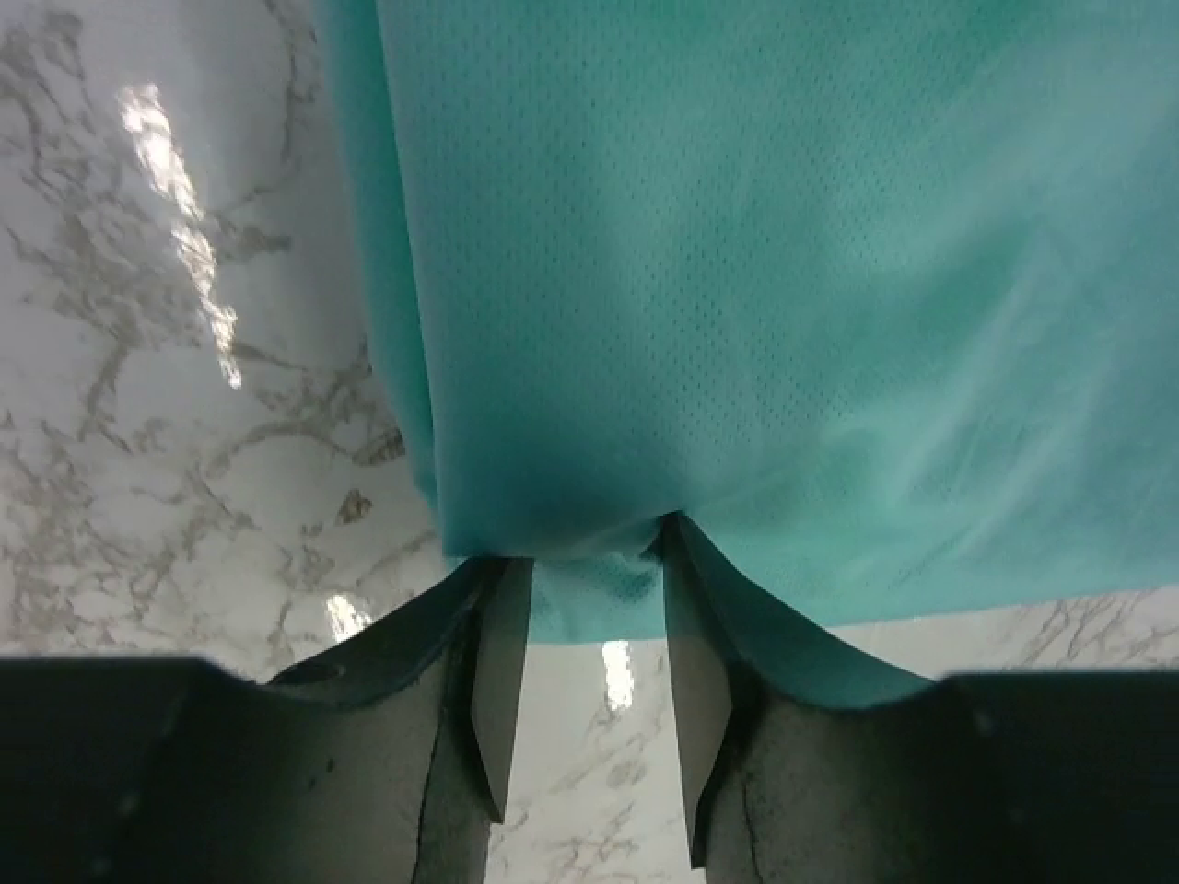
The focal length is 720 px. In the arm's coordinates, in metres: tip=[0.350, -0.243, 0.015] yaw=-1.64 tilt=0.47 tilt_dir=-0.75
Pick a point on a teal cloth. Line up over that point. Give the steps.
Teal cloth: pixel (804, 275)
Going straight down, the gripper lands at: (591, 535)
Gap right in the image ~ 0.036 m
Gap up in the image ~ 0.054 m
Image right, in the arm's axes = (cos(yaw), sin(yaw)) = (cos(-1.64), sin(-1.64)) = (-0.069, -0.998)
Image up, in the arm's axes = (-sin(yaw), cos(yaw)) = (0.998, -0.069)
Move = gap right * image right + gap up * image up = 0.036 * (-0.069, -0.998) + 0.054 * (0.998, -0.069) = (0.051, -0.040) m
Target = tip + move = (0.350, -0.243) + (0.051, -0.040) = (0.401, -0.283) m
Length of the move = sqrt(0.051**2 + (-0.040)**2) = 0.065 m
Already lined up (within 0.02 m)? 0.065 >= 0.02, so no
